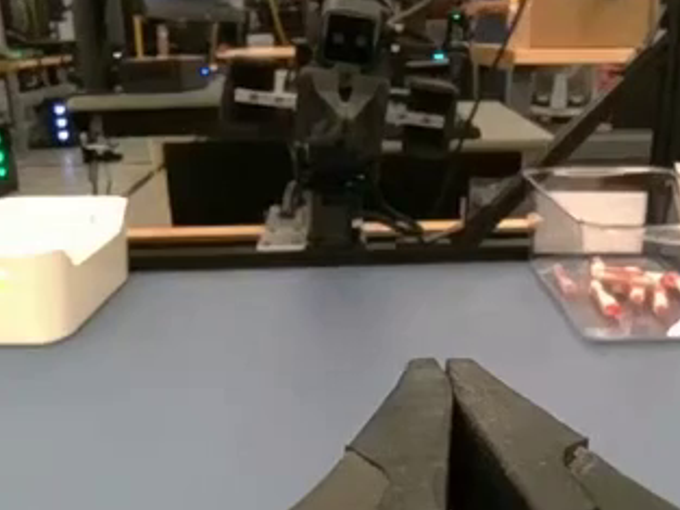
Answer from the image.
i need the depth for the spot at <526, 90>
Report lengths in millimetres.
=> 2492 millimetres
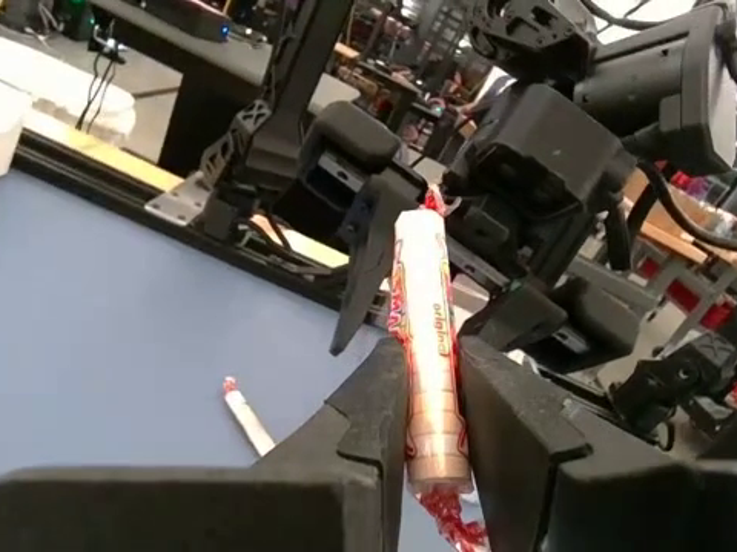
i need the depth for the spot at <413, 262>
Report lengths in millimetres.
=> 113 millimetres
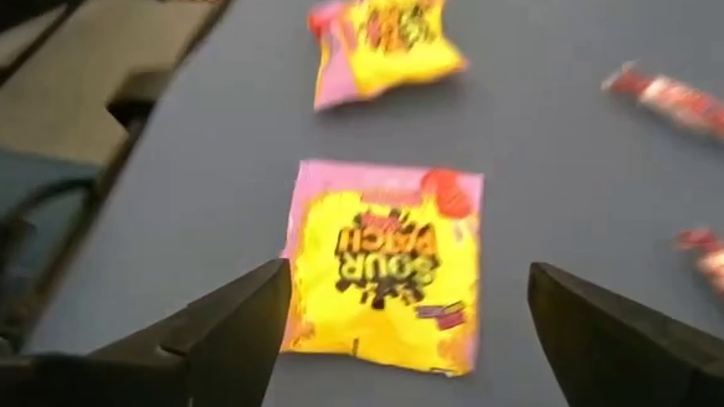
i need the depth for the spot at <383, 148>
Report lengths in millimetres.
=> 185 millimetres
